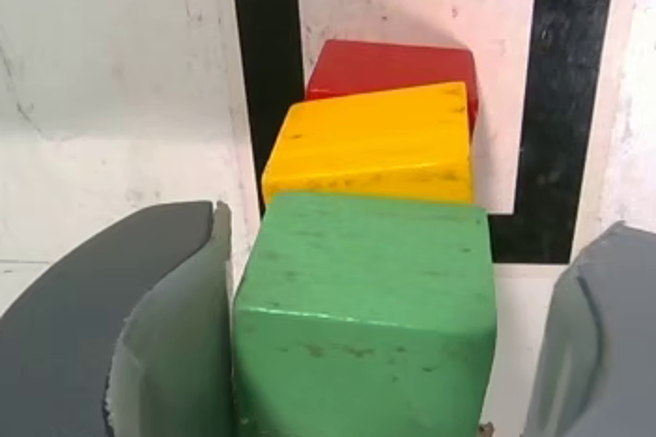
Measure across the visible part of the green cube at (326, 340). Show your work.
True span ≈ 3.6 cm
Endpoints: (233, 333), (492, 355)
Apparent span = sqrt((492 - 233)^2 + (355 - 333)^2) = 260 px
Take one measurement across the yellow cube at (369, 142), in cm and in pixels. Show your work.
True span ≈ 3.9 cm
Endpoints: (275, 142), (470, 142)
Apparent span = 470 - 275 = 195 px
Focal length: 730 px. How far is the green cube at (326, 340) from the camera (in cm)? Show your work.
Depth = focal length * true span / apparent span = 730 * 3.6 / 260 = 10.1 cm
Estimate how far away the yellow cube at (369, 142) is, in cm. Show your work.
Depth = focal length * true span / apparent span = 730 * 3.9 / 195 = 14.6 cm
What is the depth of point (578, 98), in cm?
19.9
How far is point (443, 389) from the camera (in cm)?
10.4
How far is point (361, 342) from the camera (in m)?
0.10
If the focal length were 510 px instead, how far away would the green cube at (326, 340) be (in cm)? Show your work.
Depth = focal length * true span / apparent span = 510 * 3.6 / 260 = 7.1 cm
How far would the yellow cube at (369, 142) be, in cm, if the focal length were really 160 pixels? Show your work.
Depth = focal length * true span / apparent span = 160 * 3.9 / 195 = 3.2 cm
